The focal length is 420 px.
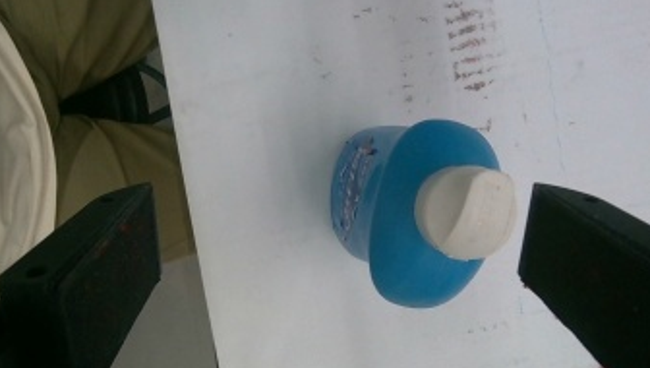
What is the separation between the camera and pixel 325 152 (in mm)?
332

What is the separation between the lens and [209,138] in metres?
0.32

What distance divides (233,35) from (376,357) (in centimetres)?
28.0

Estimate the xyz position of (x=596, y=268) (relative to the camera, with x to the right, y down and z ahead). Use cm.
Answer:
(4.9, 1.5, 8.0)

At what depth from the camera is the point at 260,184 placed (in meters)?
0.33

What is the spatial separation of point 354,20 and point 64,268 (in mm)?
307

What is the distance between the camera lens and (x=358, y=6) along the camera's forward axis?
327 millimetres

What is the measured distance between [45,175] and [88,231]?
1.210ft

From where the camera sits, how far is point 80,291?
62 mm

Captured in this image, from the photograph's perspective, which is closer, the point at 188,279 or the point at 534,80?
the point at 534,80

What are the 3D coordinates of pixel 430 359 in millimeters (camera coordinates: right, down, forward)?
(85, 143, 350)

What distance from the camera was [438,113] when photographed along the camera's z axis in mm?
338

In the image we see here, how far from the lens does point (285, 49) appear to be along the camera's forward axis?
1.062 feet

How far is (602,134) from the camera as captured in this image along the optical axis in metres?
0.35

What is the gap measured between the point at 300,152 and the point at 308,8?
0.11 metres

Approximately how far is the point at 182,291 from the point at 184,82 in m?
0.80

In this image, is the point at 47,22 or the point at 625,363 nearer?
the point at 625,363

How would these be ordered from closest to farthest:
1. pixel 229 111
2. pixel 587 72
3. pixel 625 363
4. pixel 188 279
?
pixel 625 363, pixel 229 111, pixel 587 72, pixel 188 279

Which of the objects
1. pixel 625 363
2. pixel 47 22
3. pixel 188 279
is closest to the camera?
pixel 625 363

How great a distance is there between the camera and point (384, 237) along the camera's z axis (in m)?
0.17

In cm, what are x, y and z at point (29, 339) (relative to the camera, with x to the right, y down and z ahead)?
(-4.3, 2.3, 5.8)

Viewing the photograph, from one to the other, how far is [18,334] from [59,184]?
392 mm

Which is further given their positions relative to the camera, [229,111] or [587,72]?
[587,72]
